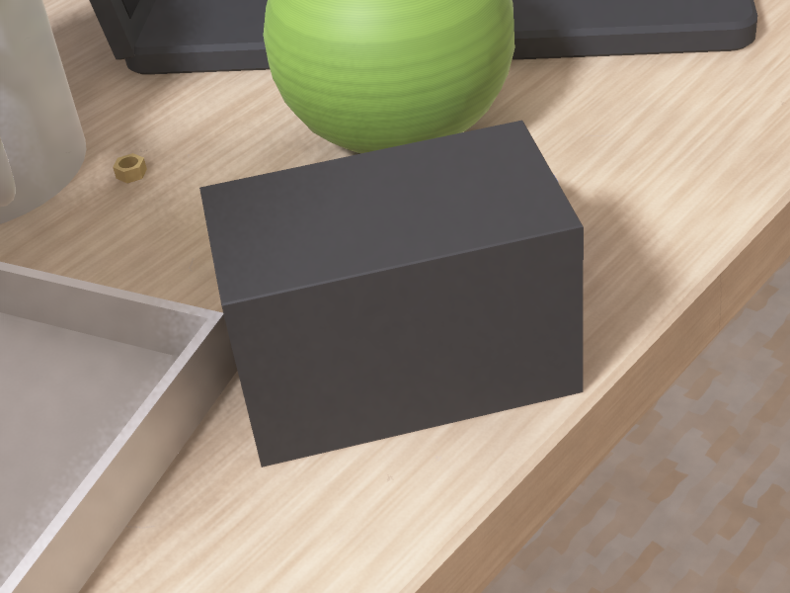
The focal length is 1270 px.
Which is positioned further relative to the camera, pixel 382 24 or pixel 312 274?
pixel 382 24

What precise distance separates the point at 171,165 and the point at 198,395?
0.13 metres

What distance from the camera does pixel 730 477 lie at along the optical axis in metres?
1.37

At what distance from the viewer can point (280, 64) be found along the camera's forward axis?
0.40 m

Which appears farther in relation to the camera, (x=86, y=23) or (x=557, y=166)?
(x=86, y=23)

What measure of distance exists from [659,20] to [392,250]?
20.6 centimetres

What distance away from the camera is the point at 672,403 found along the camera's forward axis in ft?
4.79

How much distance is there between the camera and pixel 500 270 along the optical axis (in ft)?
1.01

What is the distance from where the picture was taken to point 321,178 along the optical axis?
329 mm

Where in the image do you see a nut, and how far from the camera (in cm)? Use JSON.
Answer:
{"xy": [129, 168], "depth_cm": 43.4}

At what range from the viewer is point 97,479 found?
305mm

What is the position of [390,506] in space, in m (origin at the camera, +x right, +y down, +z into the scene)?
(-0.001, 0.053, 0.318)

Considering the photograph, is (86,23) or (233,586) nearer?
(233,586)

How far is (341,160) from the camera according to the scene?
33.4 cm

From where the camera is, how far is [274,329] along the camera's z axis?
30.3 centimetres

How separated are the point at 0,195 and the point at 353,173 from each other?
0.398 feet

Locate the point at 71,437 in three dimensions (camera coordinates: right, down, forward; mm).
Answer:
(-87, 38, 342)

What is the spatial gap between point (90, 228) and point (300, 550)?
15.8cm
